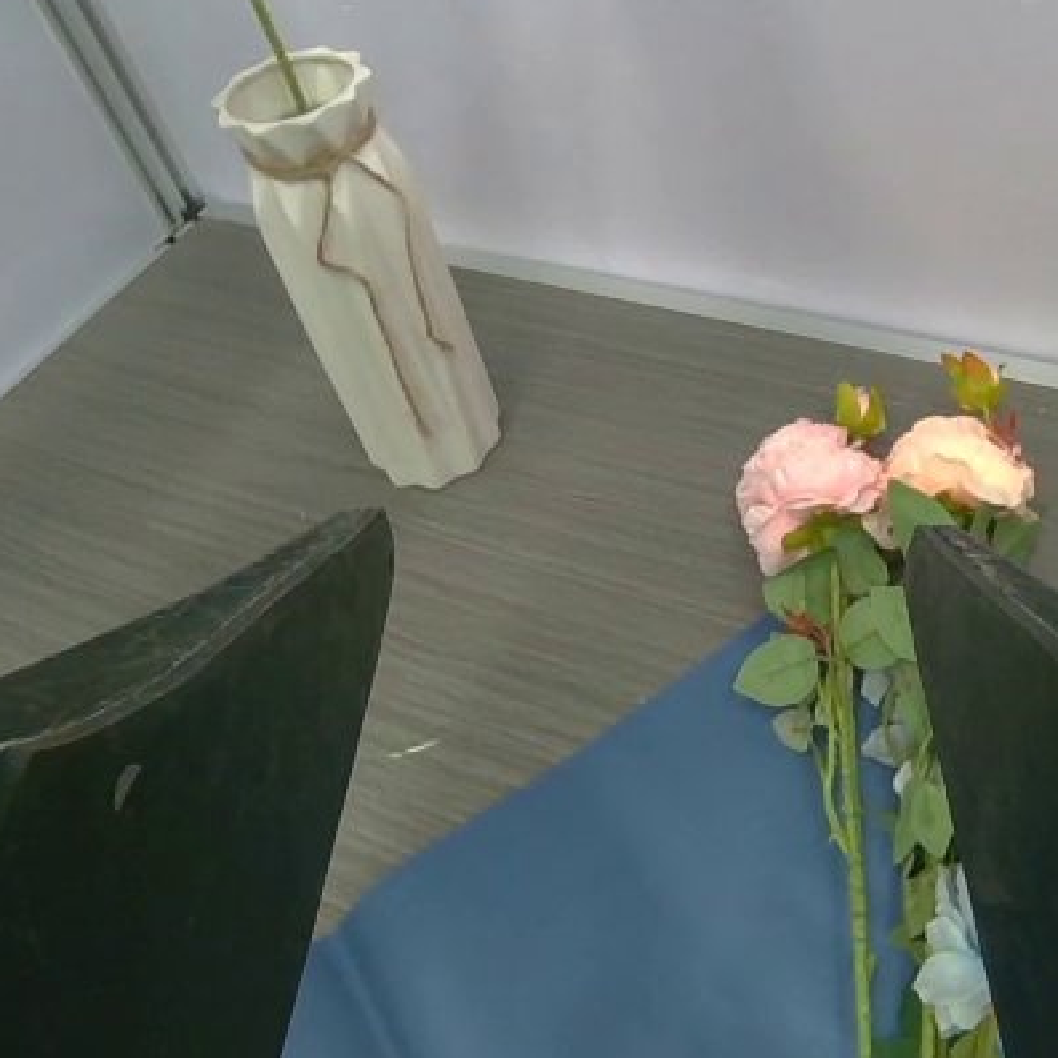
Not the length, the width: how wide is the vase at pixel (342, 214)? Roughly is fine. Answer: 7 cm
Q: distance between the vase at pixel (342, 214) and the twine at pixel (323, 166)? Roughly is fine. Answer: 2 cm
